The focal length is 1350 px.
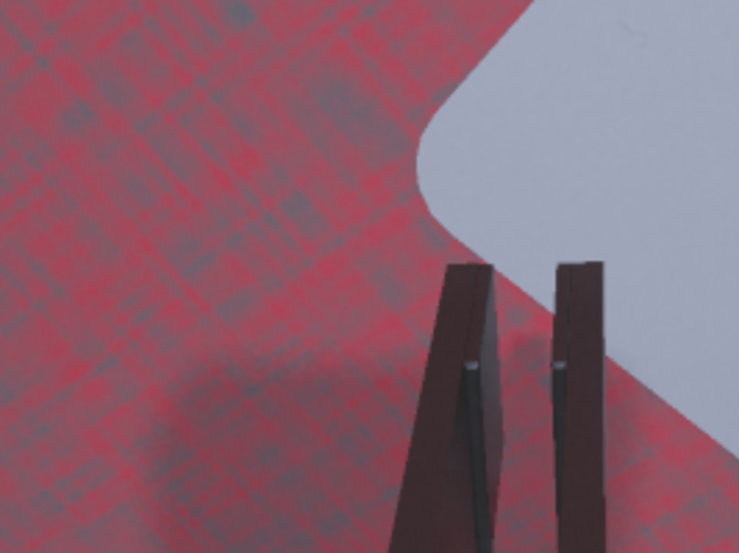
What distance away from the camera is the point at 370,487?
21.8cm

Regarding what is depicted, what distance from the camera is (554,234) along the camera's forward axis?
192 millimetres

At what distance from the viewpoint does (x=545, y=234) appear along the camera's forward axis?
7.58 inches

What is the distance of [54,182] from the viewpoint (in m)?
0.203

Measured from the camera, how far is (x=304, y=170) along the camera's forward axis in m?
0.195

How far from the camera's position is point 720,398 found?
200mm

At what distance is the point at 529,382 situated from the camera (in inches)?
8.05
